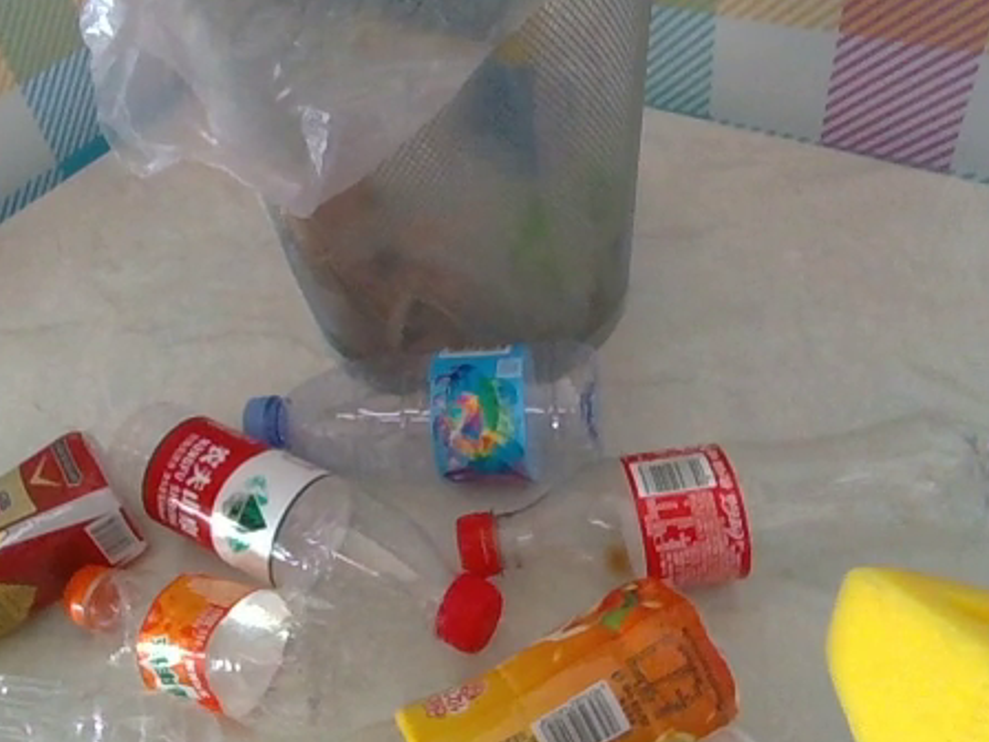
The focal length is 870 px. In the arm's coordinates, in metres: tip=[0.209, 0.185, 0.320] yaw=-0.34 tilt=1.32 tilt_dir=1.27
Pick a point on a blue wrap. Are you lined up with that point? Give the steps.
Blue wrap: pixel (458, 409)
Where the gripper would land if it went straight down: below the picture
Error right in the picture ~ -0.005 m
Error up in the picture ~ 0.241 m
Picture right, in the arm's axes = (cos(yaw), sin(yaw)) = (cos(-0.34), sin(-0.34)) = (0.943, -0.333)
Picture up, in the arm's axes = (-sin(yaw), cos(yaw)) = (0.333, 0.943)
Move = error right * picture right + error up * picture up = -0.005 * (0.943, -0.333) + 0.241 * (0.333, 0.943) = (0.076, 0.229) m
New position = tip + move = (0.209, 0.185) + (0.076, 0.229) = (0.285, 0.414) m
Distance to move = sqrt(0.076**2 + 0.229**2) = 0.241 m
Lined up (within 0.02 m)? 0.241 >= 0.02, so no
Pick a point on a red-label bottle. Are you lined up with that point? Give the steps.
Red-label bottle: pixel (226, 500)
Where the gripper would land if it went straight down: below the picture
Error right in the picture ~ -0.122 m
Error up in the picture ~ 0.208 m
Picture right, in the arm's axes = (cos(yaw), sin(yaw)) = (cos(-0.34), sin(-0.34)) = (0.943, -0.333)
Picture up, in the arm's axes = (-sin(yaw), cos(yaw)) = (0.333, 0.943)
Move = error right * picture right + error up * picture up = -0.122 * (0.943, -0.333) + 0.208 * (0.333, 0.943) = (-0.046, 0.237) m
New position = tip + move = (0.209, 0.185) + (-0.046, 0.237) = (0.163, 0.422) m
Distance to move = sqrt((-0.046)**2 + 0.237**2) = 0.241 m
Lined up (within 0.02 m)? 0.241 >= 0.02, so no
